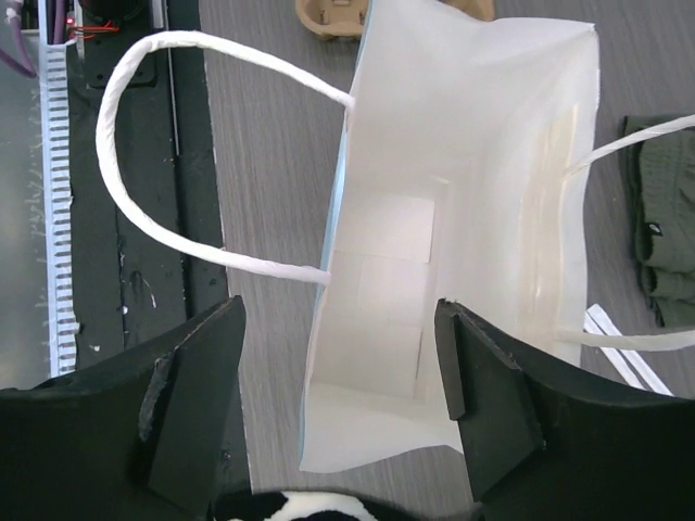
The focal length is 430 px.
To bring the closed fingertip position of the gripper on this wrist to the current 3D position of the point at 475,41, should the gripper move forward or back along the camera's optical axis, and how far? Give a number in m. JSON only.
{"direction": "forward", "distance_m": 0.059}

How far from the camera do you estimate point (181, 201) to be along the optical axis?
442 mm

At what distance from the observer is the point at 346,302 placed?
17.08 inches

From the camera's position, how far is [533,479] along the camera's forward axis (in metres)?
0.074

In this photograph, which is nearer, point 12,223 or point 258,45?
point 12,223

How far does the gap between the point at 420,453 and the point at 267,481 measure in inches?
5.89

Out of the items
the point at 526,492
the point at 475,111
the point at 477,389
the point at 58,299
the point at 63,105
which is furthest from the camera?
the point at 63,105

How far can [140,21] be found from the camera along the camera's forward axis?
1.490ft

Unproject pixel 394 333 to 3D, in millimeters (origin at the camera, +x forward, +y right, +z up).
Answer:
(433, 46, -75)

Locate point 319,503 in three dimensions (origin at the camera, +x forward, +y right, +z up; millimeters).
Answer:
(387, -27, -223)

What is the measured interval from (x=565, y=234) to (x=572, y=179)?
1.03 inches

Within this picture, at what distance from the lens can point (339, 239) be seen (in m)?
0.443

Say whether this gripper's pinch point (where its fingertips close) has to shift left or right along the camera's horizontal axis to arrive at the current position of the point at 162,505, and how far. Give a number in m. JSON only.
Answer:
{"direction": "left", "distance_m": 0.035}

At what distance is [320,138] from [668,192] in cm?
37.8

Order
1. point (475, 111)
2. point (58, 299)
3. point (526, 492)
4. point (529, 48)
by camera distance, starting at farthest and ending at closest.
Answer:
point (58, 299) > point (475, 111) > point (529, 48) > point (526, 492)

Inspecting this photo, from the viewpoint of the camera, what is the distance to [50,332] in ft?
1.311

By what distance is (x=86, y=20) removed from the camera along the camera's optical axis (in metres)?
0.446

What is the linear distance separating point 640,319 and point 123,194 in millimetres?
514

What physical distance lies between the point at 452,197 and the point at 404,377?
195 mm

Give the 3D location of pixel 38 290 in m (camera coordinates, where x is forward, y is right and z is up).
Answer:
(0.406, -0.300, -0.029)

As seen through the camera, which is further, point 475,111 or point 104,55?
point 104,55

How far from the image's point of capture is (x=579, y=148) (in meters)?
0.195

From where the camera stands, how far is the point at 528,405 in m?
0.076

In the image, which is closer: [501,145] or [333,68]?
[501,145]

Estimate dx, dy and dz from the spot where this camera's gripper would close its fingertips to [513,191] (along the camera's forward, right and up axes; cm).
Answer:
(9.9, 9.9, 5.8)

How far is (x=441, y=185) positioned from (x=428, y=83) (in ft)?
0.735

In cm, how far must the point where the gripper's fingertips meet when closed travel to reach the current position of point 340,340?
28.4
